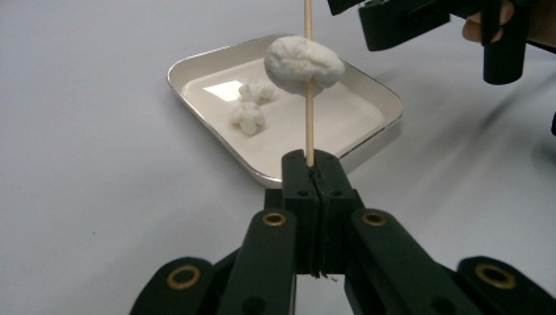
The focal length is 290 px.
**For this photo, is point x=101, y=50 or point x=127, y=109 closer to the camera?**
Point x=127, y=109.

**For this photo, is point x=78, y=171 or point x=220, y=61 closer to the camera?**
Point x=78, y=171.

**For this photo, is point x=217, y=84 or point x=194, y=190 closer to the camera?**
Point x=194, y=190.

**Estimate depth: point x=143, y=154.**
Approximately 18.6 cm.

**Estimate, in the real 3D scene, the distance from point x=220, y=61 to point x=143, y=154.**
Approximately 11.4 cm.

